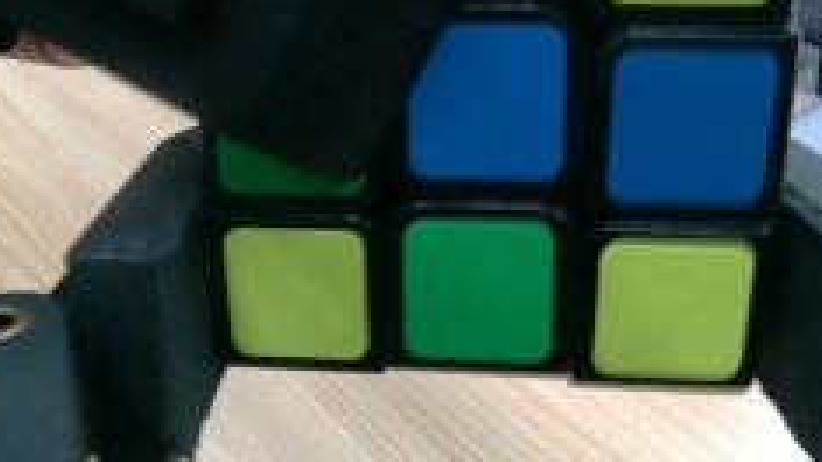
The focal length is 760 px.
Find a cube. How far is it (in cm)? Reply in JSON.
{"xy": [547, 110], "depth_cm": 7.3}
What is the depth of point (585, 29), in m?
0.072
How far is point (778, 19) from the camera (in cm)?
7.0
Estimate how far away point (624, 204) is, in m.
0.076
